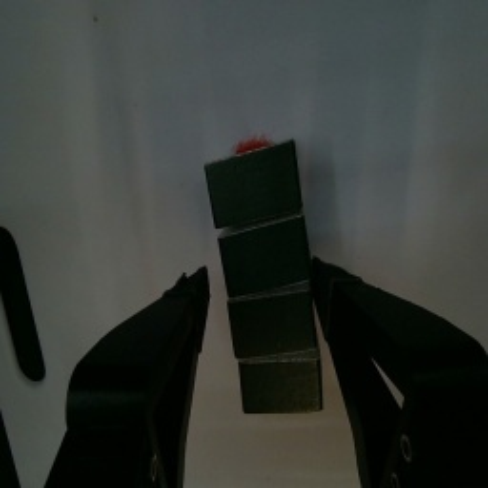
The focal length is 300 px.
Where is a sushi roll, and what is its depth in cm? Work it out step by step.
Location: (260, 210)
Edges: (210, 197), (299, 176)
Apparent size = √((299 - 210)² + (197 - 176)²) = 91 px
Physical size ≈ 3.6 cm
Distance from the camera = focal length × physical size / apparent size = 300 × 3.6 / 91 = 11.9 cm
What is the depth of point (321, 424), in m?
0.158
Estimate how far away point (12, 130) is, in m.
0.159
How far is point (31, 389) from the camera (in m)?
0.186
